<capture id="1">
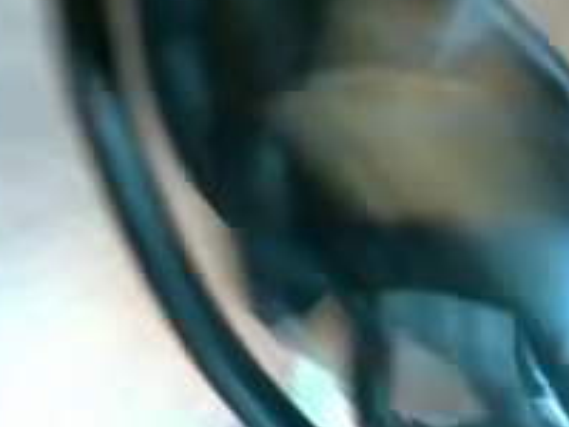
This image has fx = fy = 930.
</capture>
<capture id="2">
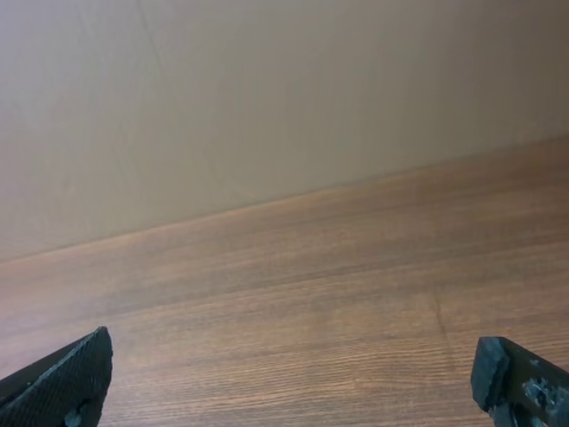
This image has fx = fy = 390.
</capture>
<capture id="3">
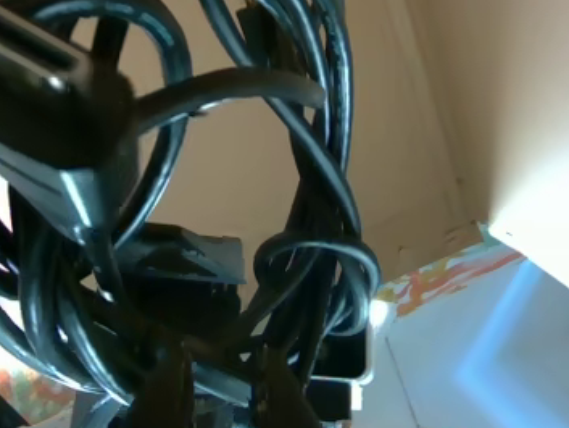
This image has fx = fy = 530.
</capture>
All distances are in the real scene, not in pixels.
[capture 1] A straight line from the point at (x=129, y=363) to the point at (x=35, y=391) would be 6.4 centimetres long.
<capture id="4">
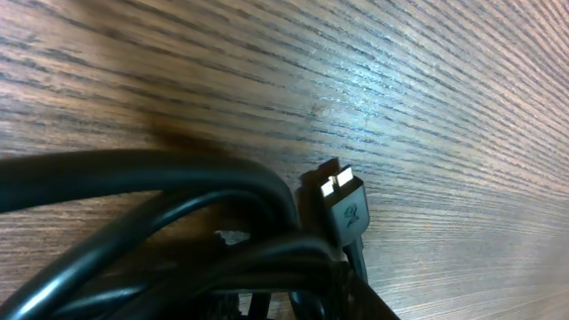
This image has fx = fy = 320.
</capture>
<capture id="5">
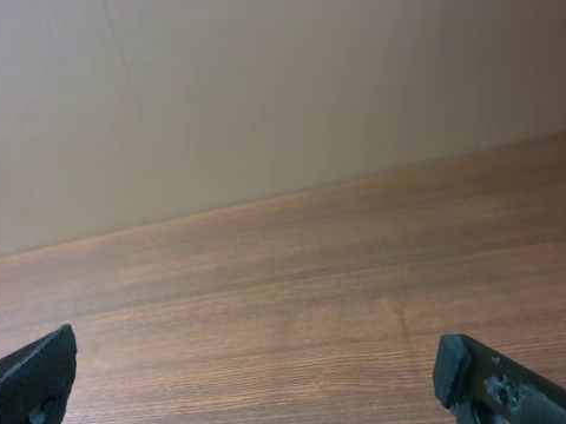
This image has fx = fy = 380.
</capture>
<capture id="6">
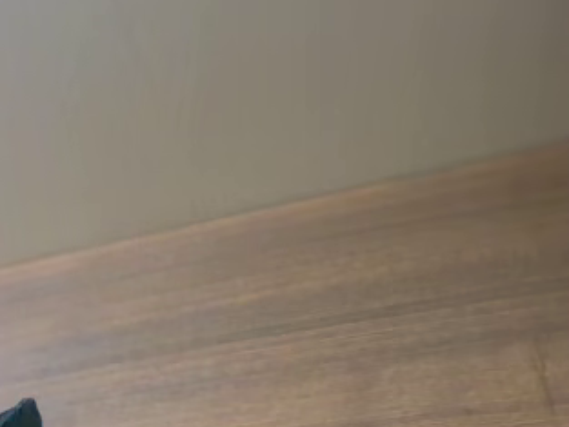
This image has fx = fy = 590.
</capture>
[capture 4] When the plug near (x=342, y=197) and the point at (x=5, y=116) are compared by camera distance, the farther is the plug near (x=342, y=197).
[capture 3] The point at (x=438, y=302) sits 296.4 centimetres from the camera.
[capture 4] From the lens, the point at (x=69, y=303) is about 6.5 centimetres away.
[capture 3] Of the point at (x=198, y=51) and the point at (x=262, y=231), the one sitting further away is the point at (x=262, y=231).
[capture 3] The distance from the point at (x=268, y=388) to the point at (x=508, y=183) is 92.1 centimetres.
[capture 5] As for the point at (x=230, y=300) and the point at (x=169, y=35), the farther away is the point at (x=169, y=35).
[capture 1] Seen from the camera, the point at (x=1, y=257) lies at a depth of 22.0 centimetres.
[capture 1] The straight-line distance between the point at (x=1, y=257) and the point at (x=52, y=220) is 2.1 centimetres.
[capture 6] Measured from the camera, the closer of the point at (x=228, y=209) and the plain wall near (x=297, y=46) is the plain wall near (x=297, y=46).
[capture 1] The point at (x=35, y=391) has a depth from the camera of 27.1 centimetres.
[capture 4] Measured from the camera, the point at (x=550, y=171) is 18.2 centimetres away.
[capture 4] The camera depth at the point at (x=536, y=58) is 12.0 centimetres.
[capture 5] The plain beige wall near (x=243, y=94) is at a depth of 56.4 centimetres.
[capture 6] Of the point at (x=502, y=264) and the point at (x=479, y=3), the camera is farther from the point at (x=479, y=3).
